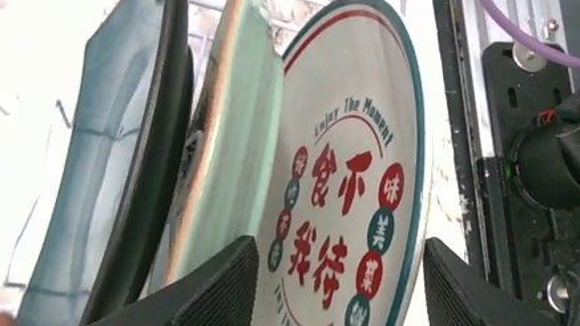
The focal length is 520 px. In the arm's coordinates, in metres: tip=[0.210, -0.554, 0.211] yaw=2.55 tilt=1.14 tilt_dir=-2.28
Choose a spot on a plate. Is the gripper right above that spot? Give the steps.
Plate: at (341, 233)
Where the gripper would land: (330, 254)
Offset right in the image: about 0.003 m
Offset up in the image: about 0.007 m
Image right, in the arm's axes = (cos(yaw), sin(yaw)) = (cos(2.55), sin(2.55)) = (-0.830, 0.558)
Image up, in the arm's axes = (-sin(yaw), cos(yaw)) = (-0.558, -0.830)
Move = offset right * image right + offset up * image up = 0.003 * (-0.830, 0.558) + 0.007 * (-0.558, -0.830) = (-0.006, -0.004) m
Target = tip + move = (0.210, -0.554) + (-0.006, -0.004) = (0.204, -0.558) m
Distance to move = sqrt((-0.006)^2 + (-0.004)^2) = 0.007 m
Lined up (within 0.02 m)? 0.007 < 0.02, so yes
